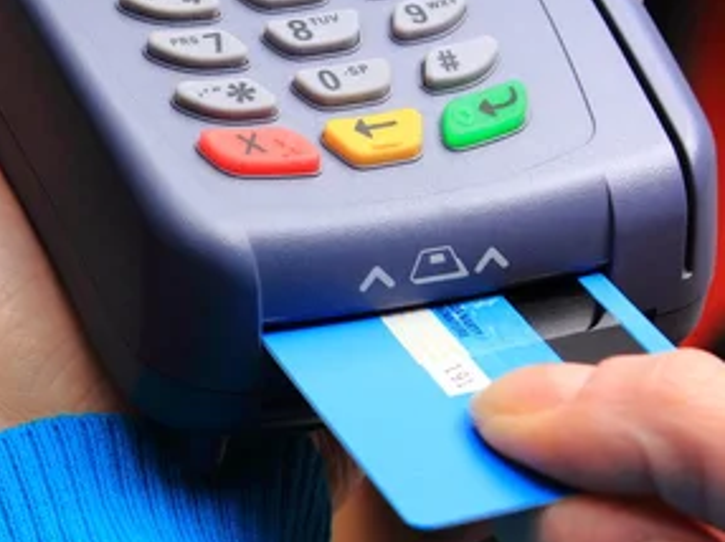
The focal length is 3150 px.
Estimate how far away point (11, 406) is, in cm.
56.0
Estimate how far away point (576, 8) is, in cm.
55.9
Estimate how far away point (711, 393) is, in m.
0.475
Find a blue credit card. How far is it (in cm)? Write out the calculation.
Pixel: (439, 388)
Opposite edges: (328, 424), (662, 338)
Span in the image = sqrt((662 - 328)^2 + (424 - 338)^2) = 345 px
Actual span ≈ 5.5 cm
Depth = focal length * actual span / span in the image = 3150 * 5.5 / 345 = 50.2 cm
